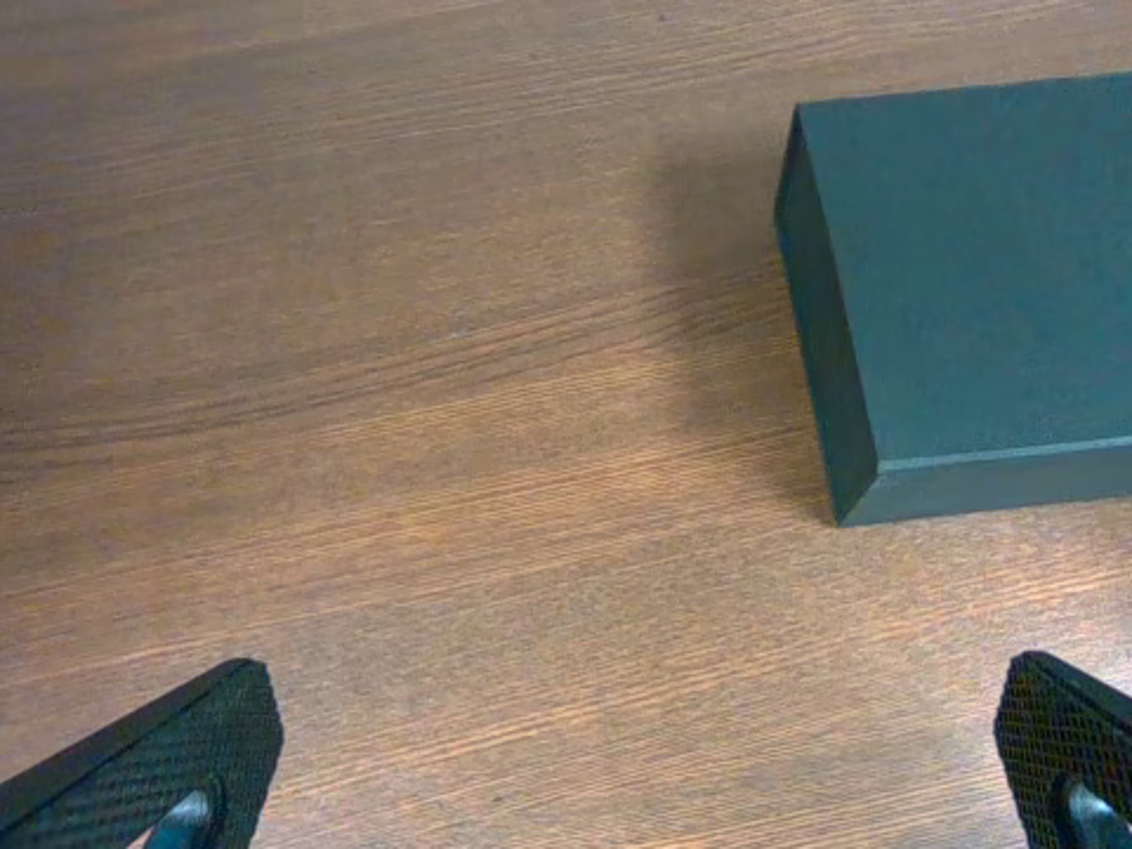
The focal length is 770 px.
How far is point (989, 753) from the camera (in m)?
0.325
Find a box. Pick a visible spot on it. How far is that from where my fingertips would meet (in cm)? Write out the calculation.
Where the fingertips would meet: pixel (635, 697), depth ≈ 9.5 cm
Box: pixel (1078, 333), depth ≈ 30.4 cm
Forward = object depth - fingertip depth = 30.4 - 9.5 = 20.9 cm
Right of the fingertips ≈ 17.5 cm
Down from the fingertips ≈ -7.1 cm
Straight-line distance = sqrt(forward^2 + right^2 + down^2) = sqrt(20.9^2 + 17.5^2 + (-7.1)^2) = 28.2 cm
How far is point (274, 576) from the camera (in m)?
0.360
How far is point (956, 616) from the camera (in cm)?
34.7
